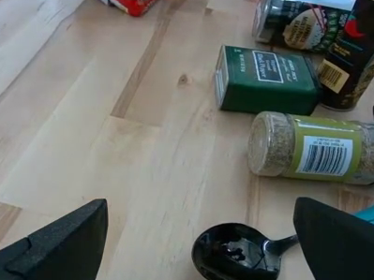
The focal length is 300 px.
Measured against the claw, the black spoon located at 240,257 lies right.
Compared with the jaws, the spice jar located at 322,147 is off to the right.
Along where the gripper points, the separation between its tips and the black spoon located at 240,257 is 3.6 cm.
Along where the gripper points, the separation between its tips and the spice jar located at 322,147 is 8.9 cm.
